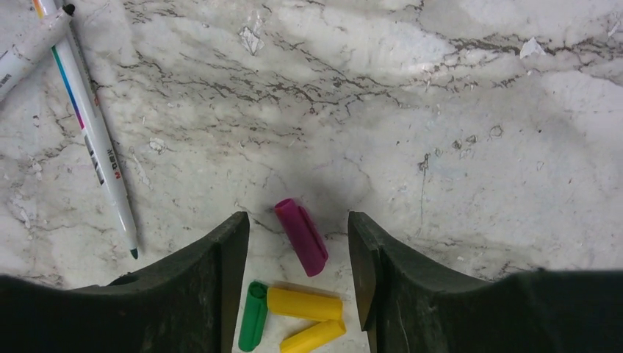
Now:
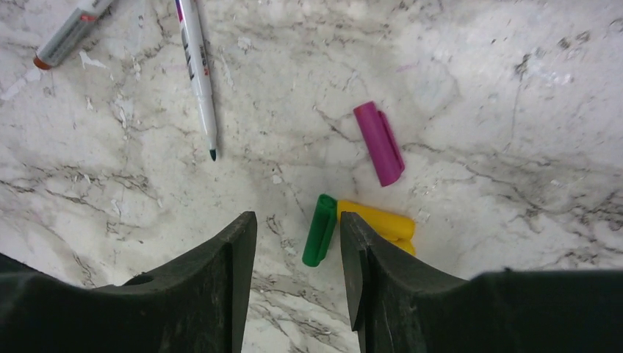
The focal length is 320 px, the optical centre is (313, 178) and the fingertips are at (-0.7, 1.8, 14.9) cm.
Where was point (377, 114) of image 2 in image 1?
[298, 209]
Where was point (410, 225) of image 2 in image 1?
[338, 304]
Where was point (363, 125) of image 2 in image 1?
[285, 220]
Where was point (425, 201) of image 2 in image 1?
[350, 281]
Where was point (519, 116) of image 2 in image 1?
[425, 205]
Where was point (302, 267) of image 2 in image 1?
[239, 350]
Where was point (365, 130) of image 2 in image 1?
[287, 225]
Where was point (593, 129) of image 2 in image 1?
[487, 214]
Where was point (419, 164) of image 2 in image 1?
[342, 250]
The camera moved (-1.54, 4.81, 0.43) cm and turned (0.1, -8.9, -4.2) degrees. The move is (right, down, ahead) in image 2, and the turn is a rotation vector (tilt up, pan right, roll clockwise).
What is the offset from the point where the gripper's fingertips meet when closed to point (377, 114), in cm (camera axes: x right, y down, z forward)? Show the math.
Same point in image 1: (298, 209)
Lens distortion: small
Corrected for the turn = (298, 209) rotated by (-0.1, 8.9, 4.2) degrees = (346, 210)
Parallax in y = 210 - 114 = 96 px
Pixels from centre = 210 - 178 = 32 px
Depth = (focal length · move down - pixels from centre · move ahead) / parallax = (320 · 4.81 - 32 · 0.43) / 96 = (1539.2 - 13.76) / 96 = 1525.44 / 96 = 15.9 cm
Right of the camera = (x - centre x) · depth / focal length = (377 - 313) · 15.9 / 320 = 3.2 cm
Down from the camera = (y - centre y) · depth / focal length = (114 - 178) · 15.9 / 320 = -3.2 cm
From the fingertips = (right, down, depth) - fingertips = (3.2, -3.2, 15.9) - (-0.7, 1.8, 14.9) = (3.9, -5.0, 1.0) cm
Between the fingers? no
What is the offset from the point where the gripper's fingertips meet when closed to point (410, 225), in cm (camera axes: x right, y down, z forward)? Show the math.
Same point in image 1: (338, 304)
Lens distortion: small
Corrected for the turn = (338, 304) rotated by (-0.1, 8.9, 4.2) degrees = (379, 311)
Parallax in y = 311 - 225 = 86 px
Pixels from centre = 311 - 178 = 133 px
Depth = (focal length · move down - pixels from centre · move ahead) / parallax = (320 · 4.81 - 133 · 0.43) / 86 = (1539.2 - 57.19) / 86 = 1482.01 / 86 = 17.2 cm
Right of the camera = (x - centre x) · depth / focal length = (410 - 313) · 17.2 / 320 = 5.2 cm
Down from the camera = (y - centre y) · depth / focal length = (225 - 178) · 17.2 / 320 = 2.5 cm
From the fingertips = (right, down, depth) - fingertips = (5.2, 2.5, 17.2) - (-0.7, 1.8, 14.9) = (5.9, 0.7, 2.3) cm
Between the fingers? no
